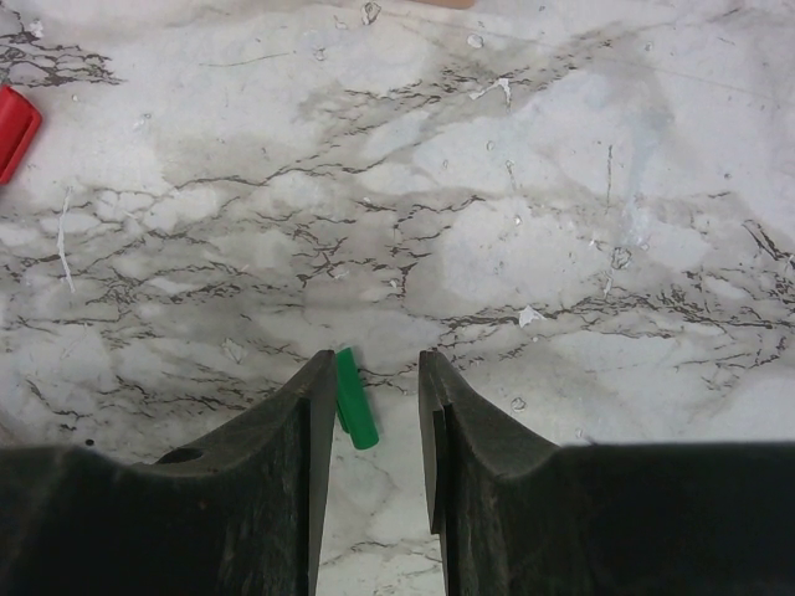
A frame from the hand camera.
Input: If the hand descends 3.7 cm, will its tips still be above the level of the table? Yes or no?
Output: Yes.
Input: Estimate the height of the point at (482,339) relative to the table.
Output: About 0.0 cm.
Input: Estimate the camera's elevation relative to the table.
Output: About 19.8 cm.
